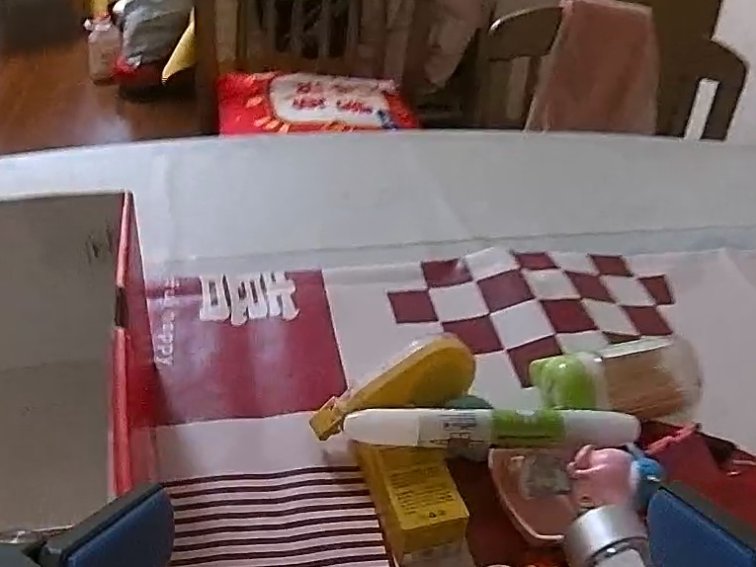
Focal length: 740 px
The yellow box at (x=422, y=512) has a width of 1.4 inches.
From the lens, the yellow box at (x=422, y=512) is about 12.3 inches away.
